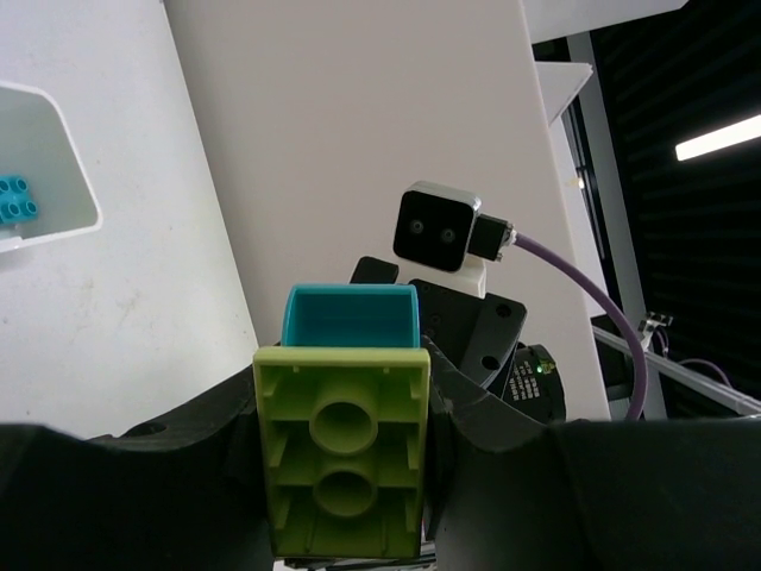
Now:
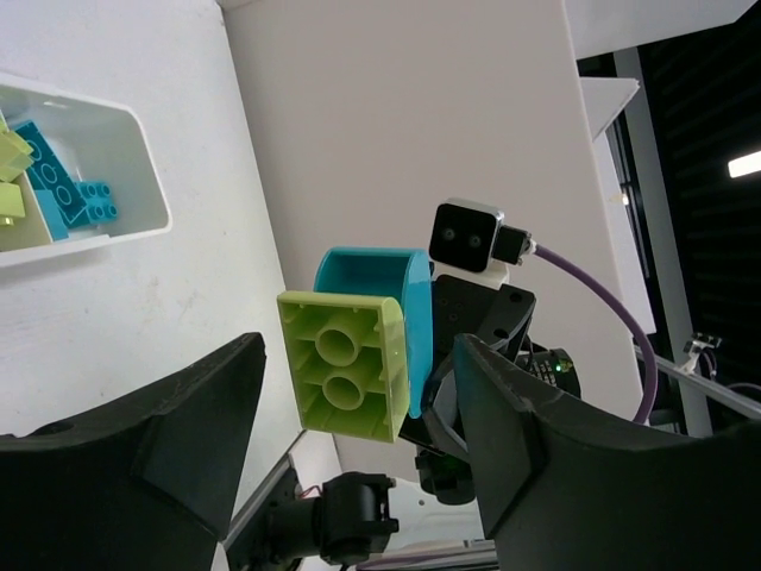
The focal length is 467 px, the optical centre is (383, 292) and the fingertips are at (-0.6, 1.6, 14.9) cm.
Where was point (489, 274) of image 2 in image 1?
[464, 272]
